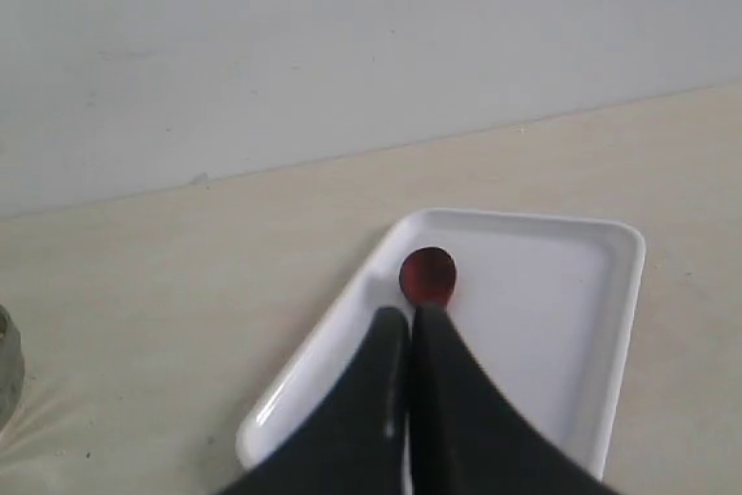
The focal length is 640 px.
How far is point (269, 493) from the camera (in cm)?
6.3
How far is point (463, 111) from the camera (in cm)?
66.6
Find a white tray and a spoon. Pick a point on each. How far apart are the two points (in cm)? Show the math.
White tray: pixel (541, 308), depth ≈ 42.7 cm
Spoon: pixel (429, 269), depth ≈ 45.4 cm
Gap in the image plane ≈ 7.7 cm
Depth gap = 45.4 − 42.7 = 2.7 cm
Straight-line distance = √(gap in the image plane² + depth gap²) = √(7.7² + 2.7²) = 8.2 cm
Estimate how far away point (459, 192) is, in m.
0.580
